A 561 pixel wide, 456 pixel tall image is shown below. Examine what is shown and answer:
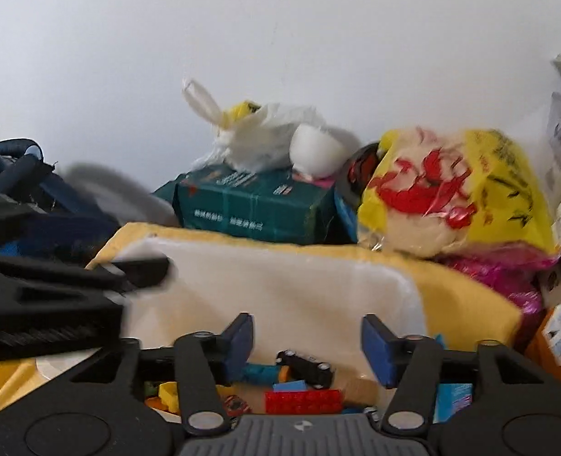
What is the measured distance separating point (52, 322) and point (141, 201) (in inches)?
37.60

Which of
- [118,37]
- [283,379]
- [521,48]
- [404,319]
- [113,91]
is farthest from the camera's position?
[113,91]

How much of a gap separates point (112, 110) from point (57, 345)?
3.028ft

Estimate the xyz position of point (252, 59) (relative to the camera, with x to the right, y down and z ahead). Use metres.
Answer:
(-0.061, -0.331, 0.613)

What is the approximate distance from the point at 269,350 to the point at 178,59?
0.64 m

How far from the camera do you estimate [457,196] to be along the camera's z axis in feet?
1.12

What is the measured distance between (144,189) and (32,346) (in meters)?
0.93

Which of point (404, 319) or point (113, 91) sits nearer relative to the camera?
point (404, 319)

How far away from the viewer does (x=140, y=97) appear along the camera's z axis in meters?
0.77

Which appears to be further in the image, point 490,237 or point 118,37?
point 118,37

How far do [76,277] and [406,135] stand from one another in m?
0.44

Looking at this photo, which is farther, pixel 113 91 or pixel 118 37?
pixel 113 91

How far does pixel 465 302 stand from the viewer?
12.26 inches

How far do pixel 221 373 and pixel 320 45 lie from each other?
58.9cm

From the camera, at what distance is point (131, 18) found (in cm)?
66.0

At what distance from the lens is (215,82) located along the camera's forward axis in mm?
671

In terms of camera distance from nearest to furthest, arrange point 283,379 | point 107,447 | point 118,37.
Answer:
1. point 107,447
2. point 283,379
3. point 118,37

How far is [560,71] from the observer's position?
1.201 feet

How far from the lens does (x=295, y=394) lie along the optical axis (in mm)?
294

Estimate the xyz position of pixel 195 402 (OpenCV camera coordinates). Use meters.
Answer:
(-0.018, 0.035, 0.061)

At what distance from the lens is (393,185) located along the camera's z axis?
0.38m

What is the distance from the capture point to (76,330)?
0.08 m

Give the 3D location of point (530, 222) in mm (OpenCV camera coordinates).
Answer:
(283, -10, 313)
